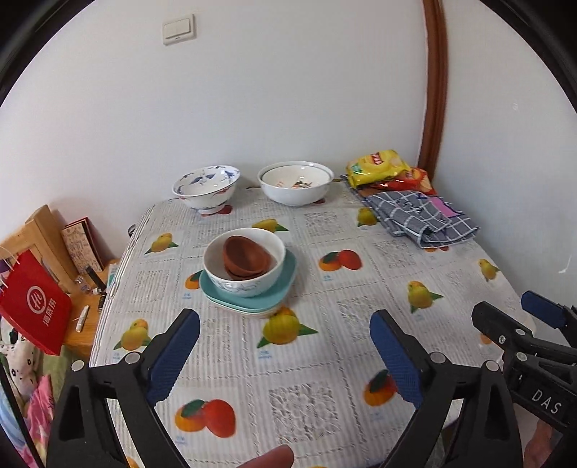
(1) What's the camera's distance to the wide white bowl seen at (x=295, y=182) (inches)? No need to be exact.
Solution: 25 inches, roughly.
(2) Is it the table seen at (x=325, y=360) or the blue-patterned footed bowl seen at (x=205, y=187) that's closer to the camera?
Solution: That's the table.
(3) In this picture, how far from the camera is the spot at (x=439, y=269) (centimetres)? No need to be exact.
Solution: The depth is 38 centimetres.
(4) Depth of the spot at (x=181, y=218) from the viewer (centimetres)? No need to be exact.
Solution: About 54 centimetres from the camera.
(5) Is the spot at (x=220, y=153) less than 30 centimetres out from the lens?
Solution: no
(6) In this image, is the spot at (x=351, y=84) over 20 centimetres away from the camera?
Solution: yes
